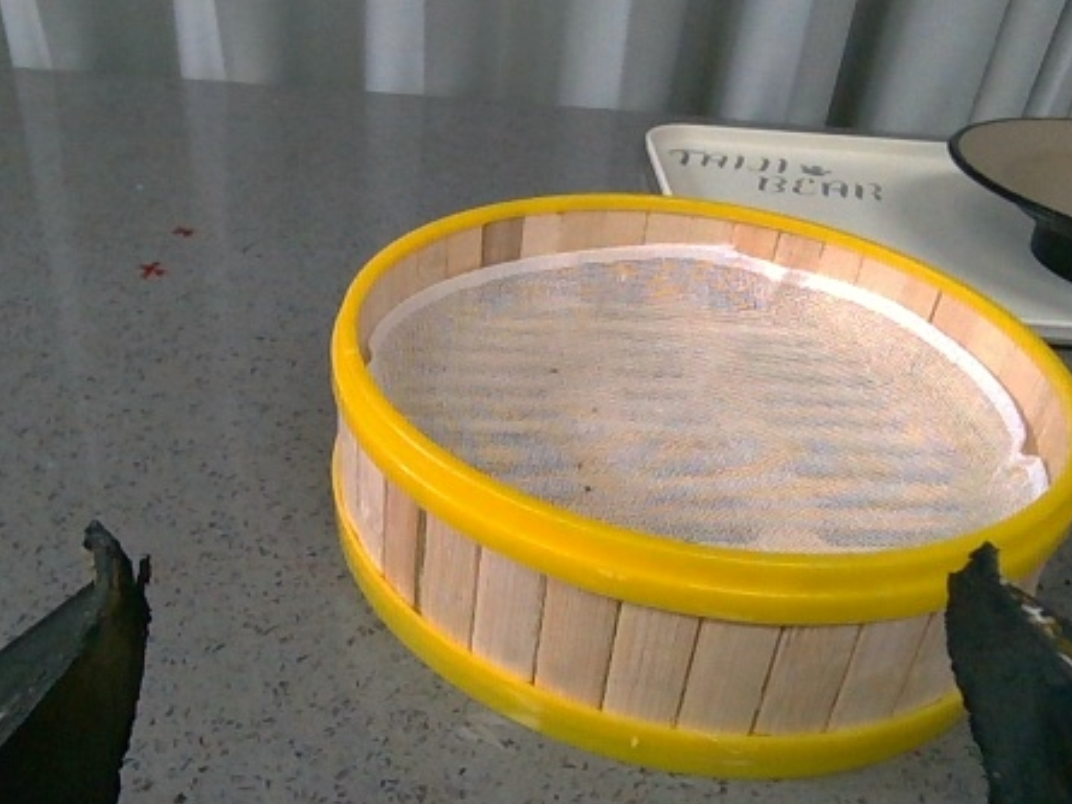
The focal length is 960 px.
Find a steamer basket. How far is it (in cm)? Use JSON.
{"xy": [641, 648], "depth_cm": 21.7}
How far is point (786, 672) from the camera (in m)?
0.215
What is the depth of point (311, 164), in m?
0.601
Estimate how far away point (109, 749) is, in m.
0.089
